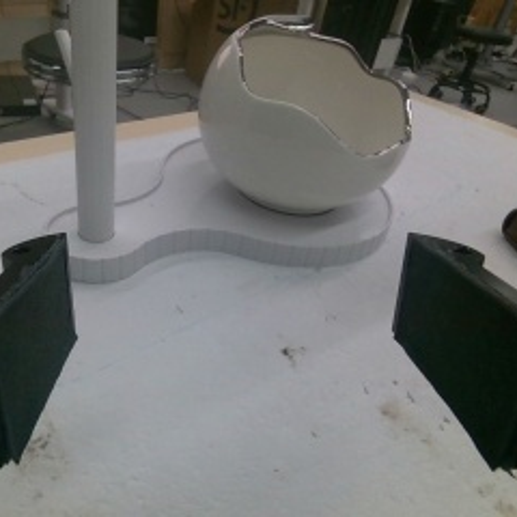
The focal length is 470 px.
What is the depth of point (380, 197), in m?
0.35
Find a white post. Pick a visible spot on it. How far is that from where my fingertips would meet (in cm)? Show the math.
Where the fingertips would meet: at (233, 289), depth ~ 11.4 cm
White post: at (104, 93), depth ~ 21.7 cm
Forward = object depth - fingertip depth = 21.7 - 11.4 = 10.3 cm
Right of the fingertips ~ -5.1 cm
Down from the fingertips ~ -8.4 cm
Total distance = sqrt(forward**2 + right**2 + down**2) = sqrt(10.3**2 + (-5.1)**2 + (-8.4)**2) = 14.2 cm
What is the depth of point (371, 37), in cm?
239.5
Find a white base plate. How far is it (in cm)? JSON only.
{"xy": [186, 212], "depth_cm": 29.6}
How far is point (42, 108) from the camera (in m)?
2.06
